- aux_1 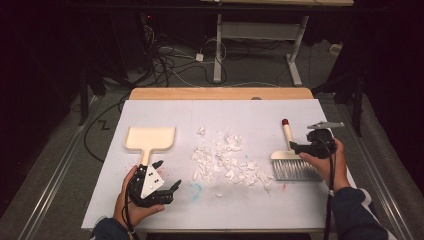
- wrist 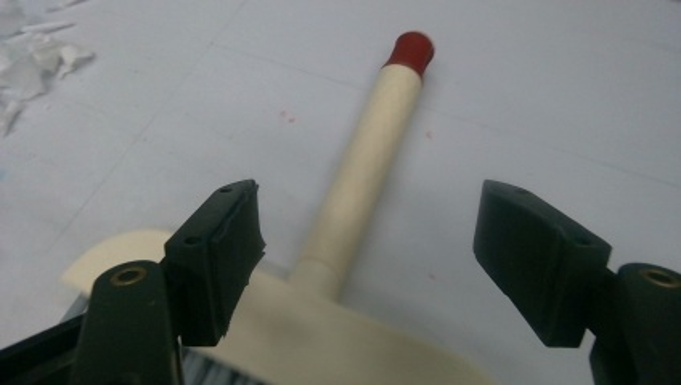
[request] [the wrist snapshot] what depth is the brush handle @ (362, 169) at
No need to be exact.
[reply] 0.17 meters.
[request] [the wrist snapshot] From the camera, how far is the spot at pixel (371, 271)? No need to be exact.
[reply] 0.15 meters.
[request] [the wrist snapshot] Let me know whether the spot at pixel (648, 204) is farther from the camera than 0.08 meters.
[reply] Yes.
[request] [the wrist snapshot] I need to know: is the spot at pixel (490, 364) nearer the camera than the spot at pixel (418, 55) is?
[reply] Yes.
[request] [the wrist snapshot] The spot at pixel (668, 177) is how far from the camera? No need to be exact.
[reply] 0.19 meters.
